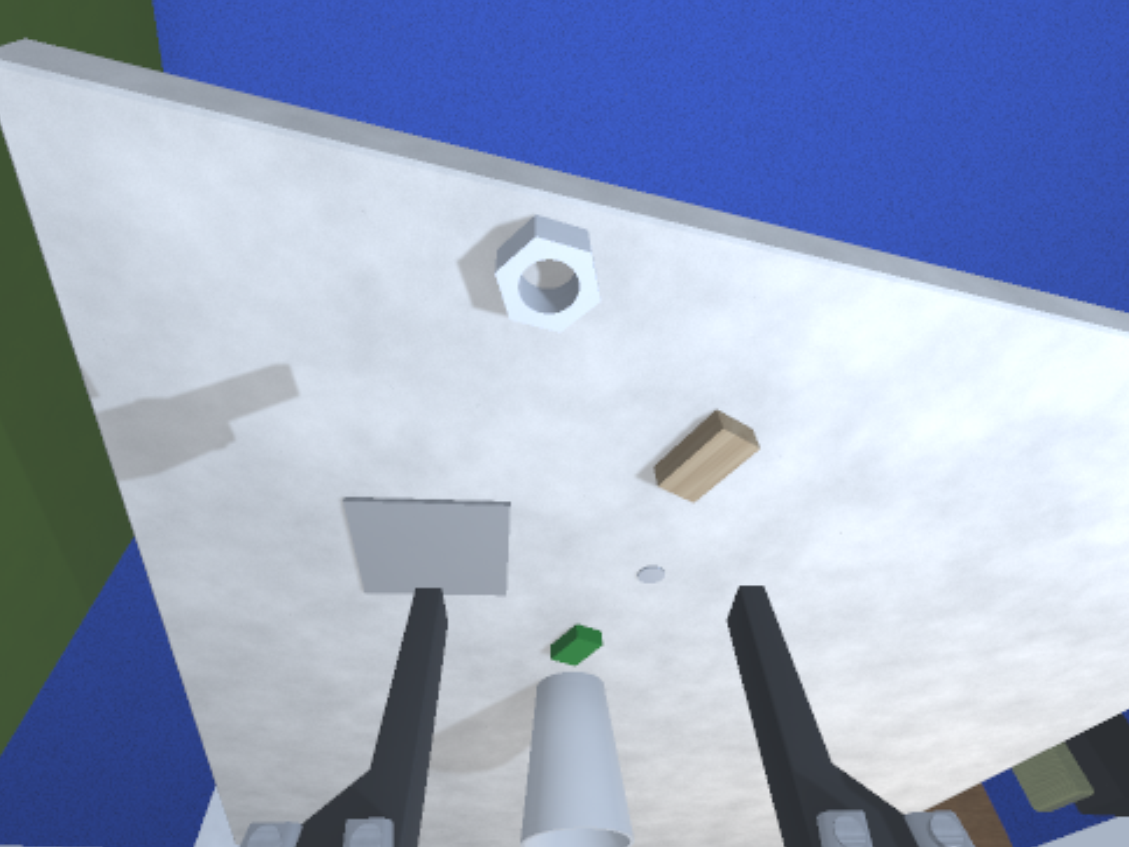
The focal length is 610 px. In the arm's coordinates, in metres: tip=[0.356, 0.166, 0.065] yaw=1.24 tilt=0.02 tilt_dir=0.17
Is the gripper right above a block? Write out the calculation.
Block: at (705, 456)
Where the gripper would land: (563, 254)
Gap right in the image ≈ 0.076 m
Gap up in the image ≈ -0.107 m
Image right, in the arm's axes = (cos(yaw), sin(yaw)) = (cos(1.24), sin(1.24)) = (0.325, 0.946)
Image up, in the arm's axes = (-sin(yaw), cos(yaw)) = (-0.946, 0.325)
Move = gap right * image right + gap up * image up = 0.076 * (0.325, 0.946) + (-0.107) * (-0.946, 0.325) = (0.126, 0.037) m
Target = tip + move = (0.356, 0.166) + (0.126, 0.037) = (0.482, 0.203) m
Distance to move = sqrt(0.126^2 + 0.037^2) = 0.131 m
Lined up (within 0.02 m)? 0.131 >= 0.02, so no
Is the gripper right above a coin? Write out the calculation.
Coin: at (651, 575)
Where the gripper would land: (563, 254)
Gap right in the image ≈ 0.064 m
Gap up in the image ≈ -0.236 m
Image right, in the arm's axes = (cos(yaw), sin(yaw)) = (cos(1.24), sin(1.24)) = (0.325, 0.946)
Image up, in the arm's axes = (-sin(yaw), cos(yaw)) = (-0.946, 0.325)
Move = gap right * image right + gap up * image up = 0.064 * (0.325, 0.946) + (-0.236) * (-0.946, 0.325) = (0.244, -0.016) m
Target = tip + move = (0.356, 0.166) + (0.244, -0.016) = (0.600, 0.150) m
Distance to move = sqrt(0.244^2 + (-0.016)^2) = 0.245 m
Lined up (within 0.02 m)? 0.245 >= 0.02, so no
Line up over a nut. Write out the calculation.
Nut: at (542, 299)
Where the gripper would land: (563, 254)
Gap right in the image ≈ -0.009 m
Gap up in the image ≈ -0.016 m
Image right, in the arm's axes = (cos(yaw), sin(yaw)) = (cos(1.24), sin(1.24)) = (0.325, 0.946)
Image up, in the arm's axes = (-sin(yaw), cos(yaw)) = (-0.946, 0.325)
Move = gap right * image right + gap up * image up = -0.009 * (0.325, 0.946) + (-0.016) * (-0.946, 0.325) = (0.012, -0.014) m
Target = tip + move = (0.356, 0.166) + (0.012, -0.014) = (0.368, 0.152) m
Distance to move = sqrt(0.012^2 + (-0.014)^2) = 0.018 m
Lined up to begin with (within 0.02 m)? 0.018 < 0.02, so yes
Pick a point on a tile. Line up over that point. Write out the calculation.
Tile: at (430, 544)
Where the gripper would land: (563, 254)
Gap right in the image ≈ -0.080 m
Gap up in the image ≈ -0.196 m
Image right, in the arm's axes = (cos(yaw), sin(yaw)) = (cos(1.24), sin(1.24)) = (0.325, 0.946)
Image up, in the arm's axes = (-sin(yaw), cos(yaw)) = (-0.946, 0.325)
Move = gap right * image right + gap up * image up = -0.080 * (0.325, 0.946) + (-0.196) * (-0.946, 0.325) = (0.159, -0.139) m
Target = tip + move = (0.356, 0.166) + (0.159, -0.139) = (0.515, 0.027) m
Distance to move = sqrt(0.159^2 + (-0.139)^2) = 0.211 m
Lined up to begin with (within 0.02 m)? 0.211 >= 0.02, so no
